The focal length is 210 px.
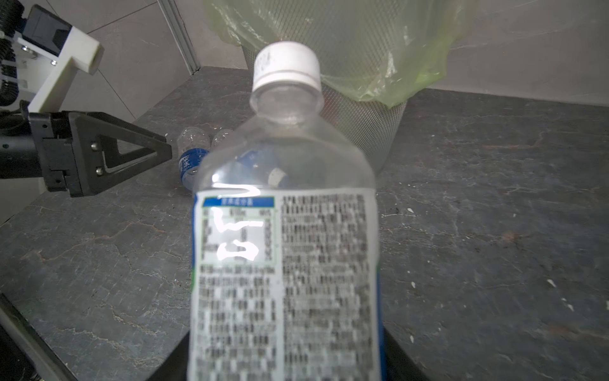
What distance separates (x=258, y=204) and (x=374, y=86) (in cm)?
19.7

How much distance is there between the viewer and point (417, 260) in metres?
0.282

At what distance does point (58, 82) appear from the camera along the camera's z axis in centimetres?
19.5

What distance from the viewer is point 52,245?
38.3 centimetres

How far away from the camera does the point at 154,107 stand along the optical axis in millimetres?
632

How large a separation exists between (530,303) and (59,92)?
1.738ft

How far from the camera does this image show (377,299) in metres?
0.059

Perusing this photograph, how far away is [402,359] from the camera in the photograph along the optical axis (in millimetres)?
60

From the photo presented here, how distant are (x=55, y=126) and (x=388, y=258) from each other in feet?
1.250

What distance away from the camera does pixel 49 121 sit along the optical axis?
18.2cm

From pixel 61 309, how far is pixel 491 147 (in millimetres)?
730

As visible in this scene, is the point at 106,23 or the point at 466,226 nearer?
the point at 466,226

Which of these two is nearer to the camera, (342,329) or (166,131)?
(342,329)

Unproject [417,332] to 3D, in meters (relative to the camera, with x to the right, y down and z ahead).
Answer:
(0.142, 0.149, 0.238)

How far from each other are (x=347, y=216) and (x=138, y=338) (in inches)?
13.59

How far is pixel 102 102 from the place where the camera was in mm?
592

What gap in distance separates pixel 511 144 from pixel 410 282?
317mm

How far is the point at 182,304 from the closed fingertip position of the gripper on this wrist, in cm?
26.2

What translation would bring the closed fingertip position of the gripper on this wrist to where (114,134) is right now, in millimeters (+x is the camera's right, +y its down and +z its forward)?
(-167, -100, 109)

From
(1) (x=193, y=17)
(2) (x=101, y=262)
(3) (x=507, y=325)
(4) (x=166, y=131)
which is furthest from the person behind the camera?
(1) (x=193, y=17)

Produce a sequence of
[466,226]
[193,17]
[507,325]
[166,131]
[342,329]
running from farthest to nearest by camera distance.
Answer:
[193,17] → [166,131] → [466,226] → [507,325] → [342,329]

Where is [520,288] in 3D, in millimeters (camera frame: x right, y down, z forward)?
(268, 107, 249)

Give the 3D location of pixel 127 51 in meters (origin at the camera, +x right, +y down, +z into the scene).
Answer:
(-0.469, -0.376, 0.615)

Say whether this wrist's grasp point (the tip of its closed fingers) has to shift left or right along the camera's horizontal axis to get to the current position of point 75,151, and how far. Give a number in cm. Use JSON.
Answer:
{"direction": "left", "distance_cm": 18.6}

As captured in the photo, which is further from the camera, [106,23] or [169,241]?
[106,23]

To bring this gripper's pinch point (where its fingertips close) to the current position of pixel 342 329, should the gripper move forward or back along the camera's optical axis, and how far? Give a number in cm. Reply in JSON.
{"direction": "back", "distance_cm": 3.9}

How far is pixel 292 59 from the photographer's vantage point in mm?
84
